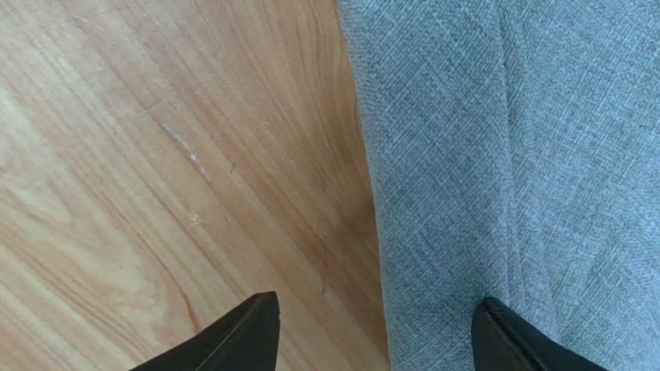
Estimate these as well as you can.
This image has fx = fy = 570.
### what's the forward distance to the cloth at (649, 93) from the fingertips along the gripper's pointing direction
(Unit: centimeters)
6.1 centimeters.

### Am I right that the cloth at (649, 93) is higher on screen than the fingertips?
Yes.

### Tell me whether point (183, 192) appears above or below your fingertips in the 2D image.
Above.

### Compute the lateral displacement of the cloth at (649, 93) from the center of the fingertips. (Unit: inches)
Right 3.3 inches.

